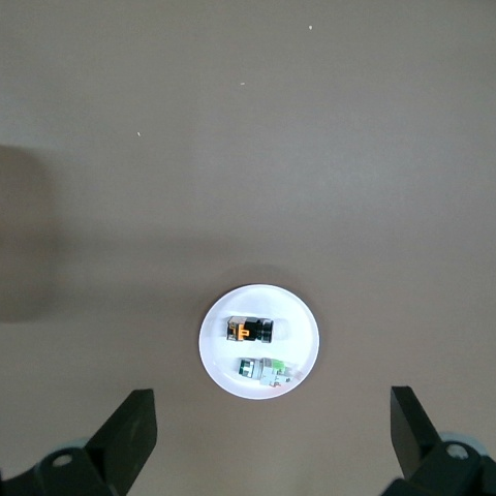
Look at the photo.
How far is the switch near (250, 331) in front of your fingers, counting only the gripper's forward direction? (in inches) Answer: Approx. 16.4 in.
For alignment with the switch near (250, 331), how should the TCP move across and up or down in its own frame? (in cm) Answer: 5.7 cm to the left; 10.9 cm down.
